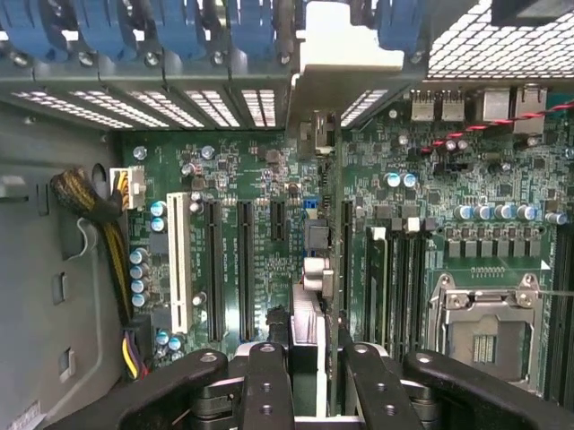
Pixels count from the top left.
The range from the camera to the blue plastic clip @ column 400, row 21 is 0.09 metres.
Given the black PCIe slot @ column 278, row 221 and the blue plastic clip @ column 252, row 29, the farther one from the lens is the black PCIe slot.
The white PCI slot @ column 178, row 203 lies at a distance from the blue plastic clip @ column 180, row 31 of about 0.12 metres.
